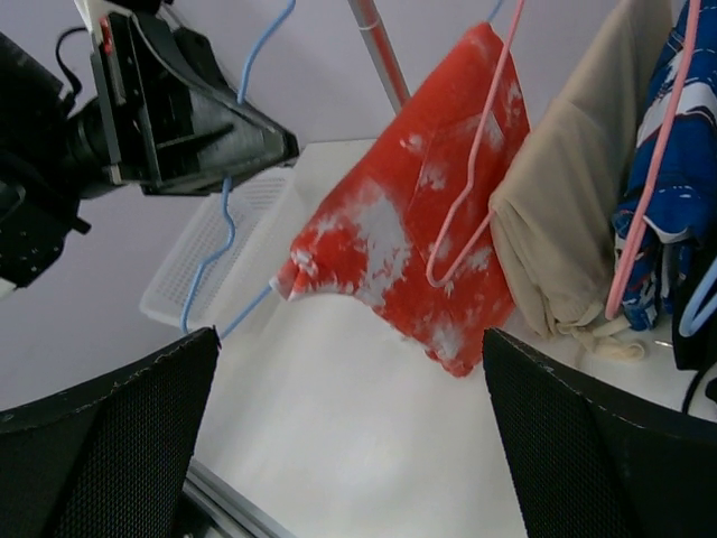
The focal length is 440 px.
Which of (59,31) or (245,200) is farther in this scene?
(245,200)

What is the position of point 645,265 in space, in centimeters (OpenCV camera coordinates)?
(22.6, -0.6, 34.1)

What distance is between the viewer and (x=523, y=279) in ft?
1.392

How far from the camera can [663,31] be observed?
1.297 ft

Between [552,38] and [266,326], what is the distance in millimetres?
631

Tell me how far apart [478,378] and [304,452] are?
0.268 m

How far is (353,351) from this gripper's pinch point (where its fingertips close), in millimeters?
529

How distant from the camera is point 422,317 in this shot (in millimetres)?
397

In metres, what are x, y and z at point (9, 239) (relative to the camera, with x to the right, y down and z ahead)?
(-0.246, -0.024, 0.306)

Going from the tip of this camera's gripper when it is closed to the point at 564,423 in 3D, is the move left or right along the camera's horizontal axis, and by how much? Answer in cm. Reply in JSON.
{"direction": "right", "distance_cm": 4.7}

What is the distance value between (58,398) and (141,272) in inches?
35.83

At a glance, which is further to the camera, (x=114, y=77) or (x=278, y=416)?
(x=278, y=416)

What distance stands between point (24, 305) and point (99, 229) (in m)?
0.182

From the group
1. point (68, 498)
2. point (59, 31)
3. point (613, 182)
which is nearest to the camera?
point (68, 498)

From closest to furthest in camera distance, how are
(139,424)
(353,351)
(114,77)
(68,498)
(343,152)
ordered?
(68,498)
(139,424)
(114,77)
(353,351)
(343,152)

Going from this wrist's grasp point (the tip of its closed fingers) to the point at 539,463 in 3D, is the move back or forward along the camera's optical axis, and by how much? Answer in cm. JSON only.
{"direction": "back", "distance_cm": 4.5}

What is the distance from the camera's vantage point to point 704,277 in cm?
28.1

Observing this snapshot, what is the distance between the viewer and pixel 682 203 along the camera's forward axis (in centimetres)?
25.7

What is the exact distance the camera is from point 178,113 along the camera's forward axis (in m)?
0.252

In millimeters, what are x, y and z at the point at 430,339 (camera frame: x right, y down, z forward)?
(69, 63, 419)

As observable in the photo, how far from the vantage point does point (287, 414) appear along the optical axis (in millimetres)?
668

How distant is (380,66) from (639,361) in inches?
16.10

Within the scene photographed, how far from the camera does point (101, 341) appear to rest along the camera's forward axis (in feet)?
2.838

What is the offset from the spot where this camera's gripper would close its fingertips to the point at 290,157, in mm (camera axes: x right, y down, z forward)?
(-32, -81, 83)

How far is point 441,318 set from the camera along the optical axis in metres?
0.417

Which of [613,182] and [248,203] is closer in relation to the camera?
[613,182]

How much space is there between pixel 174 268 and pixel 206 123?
2.403ft
